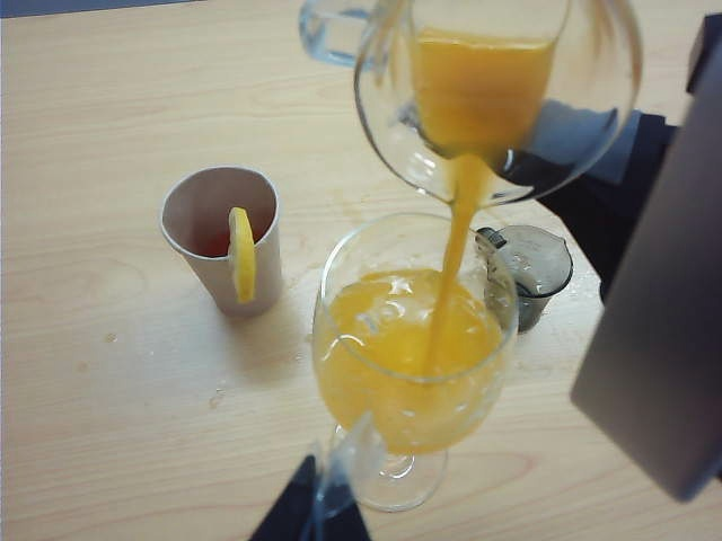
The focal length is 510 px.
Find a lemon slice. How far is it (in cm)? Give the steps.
Position in the image: (243, 254)
Endpoints: (240, 207), (245, 302)
Size in the image = √((245 − 240)² + (302 − 207)²) = 95 px
Actual size ≈ 5.3 cm
Depth = focal length × actual size / size in the image = 510 × 5.3 / 95 = 28.5 cm
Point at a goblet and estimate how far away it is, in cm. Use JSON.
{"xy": [412, 339], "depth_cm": 19.3}
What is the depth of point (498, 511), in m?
0.313
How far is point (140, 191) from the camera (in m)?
0.444
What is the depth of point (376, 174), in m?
0.462
